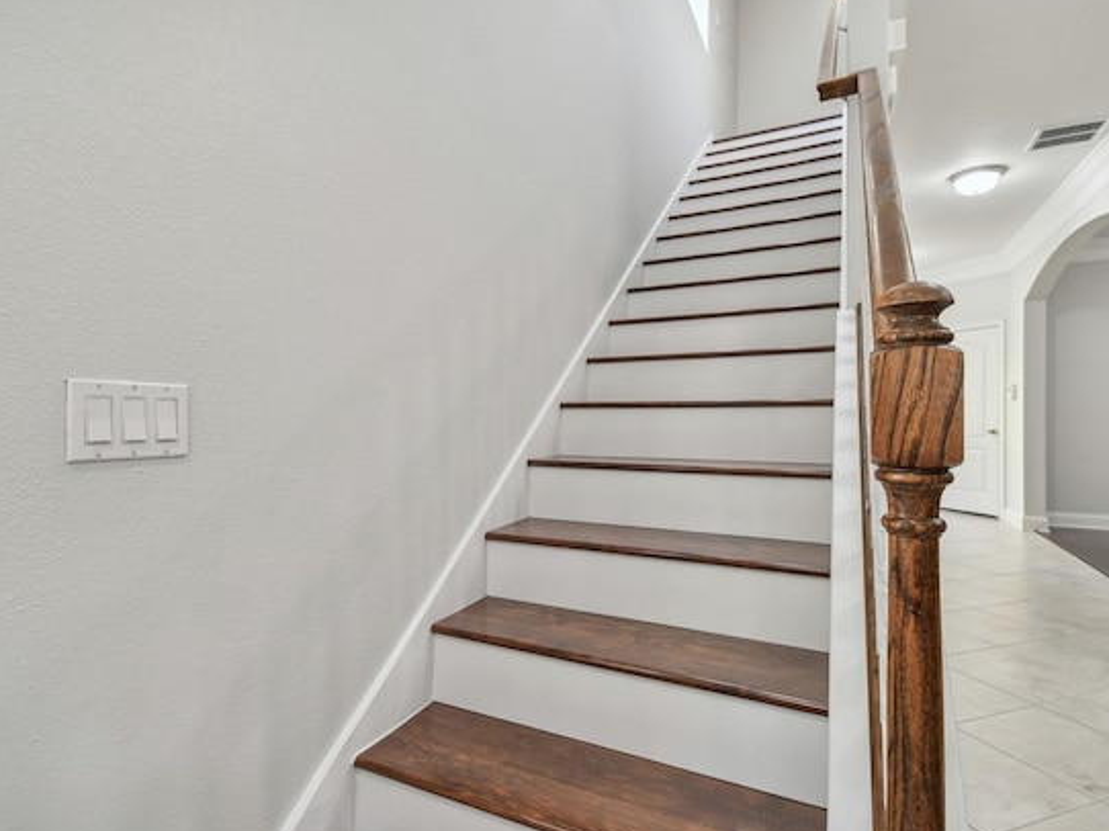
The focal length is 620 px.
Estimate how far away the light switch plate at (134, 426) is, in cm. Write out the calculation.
Edges: (65, 421), (188, 421)
Actual size ~ 17.2 cm
Size in pixels = 188 - 65 = 123 px
Depth = focal length * actual size / size in pixels = 620 * 17.2 / 123 = 86.7 cm
